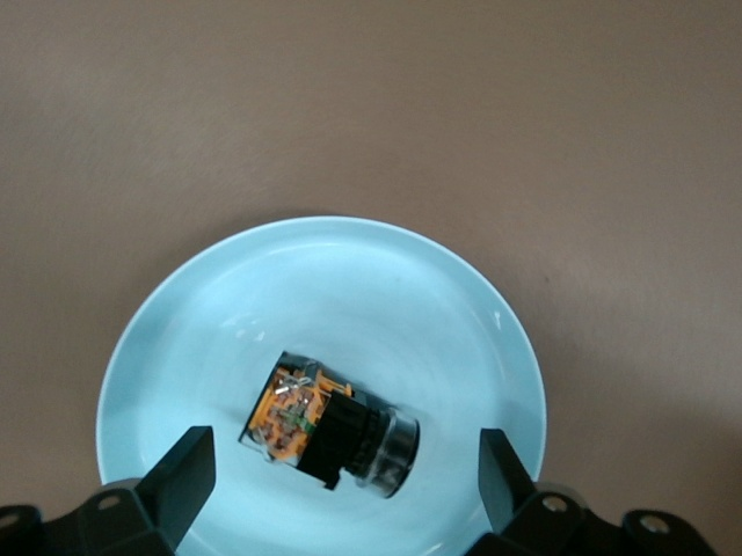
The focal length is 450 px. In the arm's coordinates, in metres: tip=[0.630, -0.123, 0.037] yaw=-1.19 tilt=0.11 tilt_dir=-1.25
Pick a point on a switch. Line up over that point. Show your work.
Switch: pixel (329, 430)
Where the gripper would land: (345, 438)
Offset right in the picture ≈ -0.006 m
Offset up in the picture ≈ 0.004 m
Picture right, in the arm's axes = (cos(yaw), sin(yaw)) = (cos(-1.19), sin(-1.19)) = (0.372, -0.928)
Picture up, in the arm's axes = (-sin(yaw), cos(yaw)) = (0.928, 0.372)
Move = offset right × picture right + offset up × picture up = -0.006 × (0.372, -0.928) + 0.004 × (0.928, 0.372) = (0.001, 0.007) m
Goal = tip + move = (0.630, -0.123) + (0.001, 0.007) = (0.631, -0.116) m
Distance to move = √(0.001² + 0.007²) = 0.007 m
Lined up to begin with (within 0.02 m)? 0.007 < 0.02, so yes
